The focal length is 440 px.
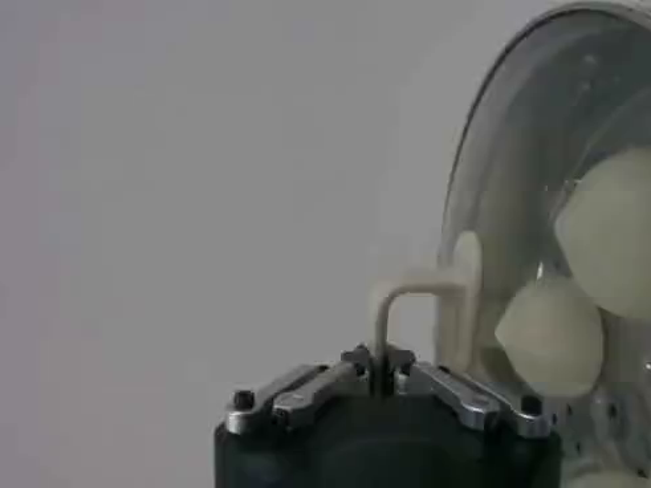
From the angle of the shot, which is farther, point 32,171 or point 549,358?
point 32,171

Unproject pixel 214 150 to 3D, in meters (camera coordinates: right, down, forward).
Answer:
(-0.127, -0.108, 0.513)

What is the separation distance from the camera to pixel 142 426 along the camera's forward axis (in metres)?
0.58

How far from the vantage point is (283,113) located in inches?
19.87

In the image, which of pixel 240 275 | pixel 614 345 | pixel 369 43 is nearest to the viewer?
pixel 614 345

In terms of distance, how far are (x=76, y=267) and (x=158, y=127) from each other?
19.4 centimetres

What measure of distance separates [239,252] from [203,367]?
6.15 inches

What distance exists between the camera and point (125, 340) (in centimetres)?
55.5

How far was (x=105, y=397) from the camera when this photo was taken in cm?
57.0

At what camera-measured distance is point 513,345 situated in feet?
0.85

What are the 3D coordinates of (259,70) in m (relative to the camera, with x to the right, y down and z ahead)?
(-0.074, -0.194, 0.497)

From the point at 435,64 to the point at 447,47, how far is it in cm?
2.3

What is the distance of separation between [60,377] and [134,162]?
288 millimetres

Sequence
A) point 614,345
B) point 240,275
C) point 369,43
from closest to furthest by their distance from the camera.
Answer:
1. point 614,345
2. point 369,43
3. point 240,275

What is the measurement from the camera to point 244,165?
0.52 meters

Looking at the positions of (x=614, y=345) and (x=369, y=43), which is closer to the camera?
(x=614, y=345)

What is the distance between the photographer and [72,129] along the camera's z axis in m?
0.51

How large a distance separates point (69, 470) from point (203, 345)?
0.816 ft

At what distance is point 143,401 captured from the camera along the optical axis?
56.9 cm

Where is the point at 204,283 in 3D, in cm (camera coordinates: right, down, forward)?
(-14.5, 4.8, 54.1)

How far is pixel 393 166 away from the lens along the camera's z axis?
1.684 ft

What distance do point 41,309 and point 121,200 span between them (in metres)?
0.17

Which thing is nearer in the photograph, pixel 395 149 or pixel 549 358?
pixel 549 358
